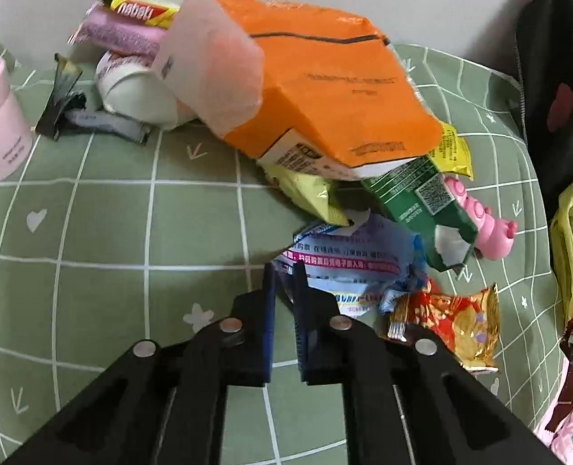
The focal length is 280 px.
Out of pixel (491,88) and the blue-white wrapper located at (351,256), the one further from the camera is pixel (491,88).
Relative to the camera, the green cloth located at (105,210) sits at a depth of 0.12 meters.
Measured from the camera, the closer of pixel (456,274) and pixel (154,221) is pixel (154,221).
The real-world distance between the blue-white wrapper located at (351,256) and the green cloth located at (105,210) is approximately 0.13 meters.
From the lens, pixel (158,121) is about 0.14 meters away.
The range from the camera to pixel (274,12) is 0.10 meters.
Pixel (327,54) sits 0.10 meters from the camera.
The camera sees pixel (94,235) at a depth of 0.11 meters.
